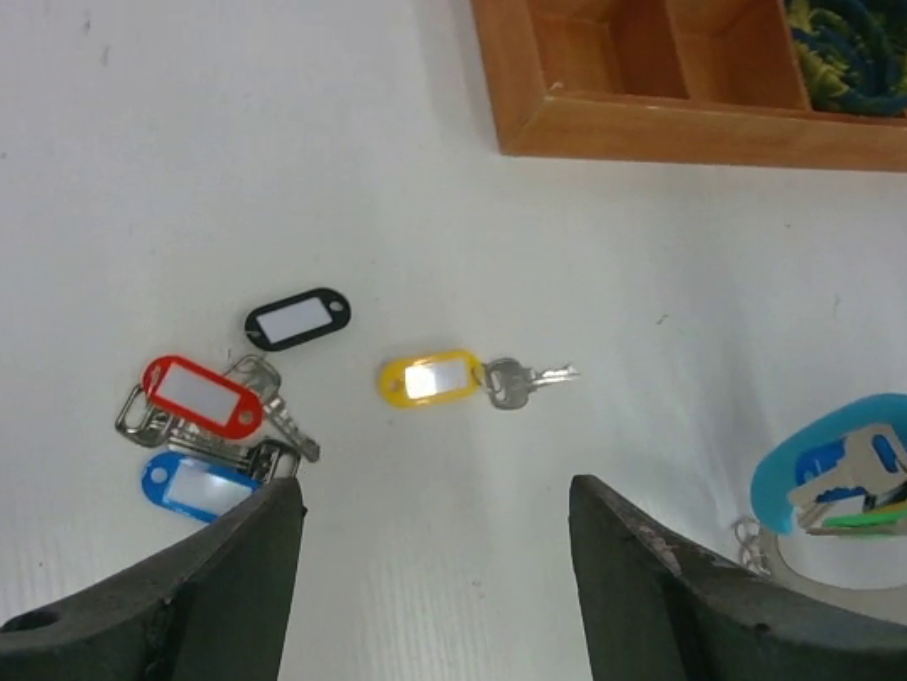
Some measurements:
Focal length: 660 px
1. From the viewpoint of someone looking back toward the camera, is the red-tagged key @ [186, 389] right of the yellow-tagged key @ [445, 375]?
yes
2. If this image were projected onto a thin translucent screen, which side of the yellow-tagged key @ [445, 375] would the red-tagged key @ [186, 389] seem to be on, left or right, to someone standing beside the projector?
left
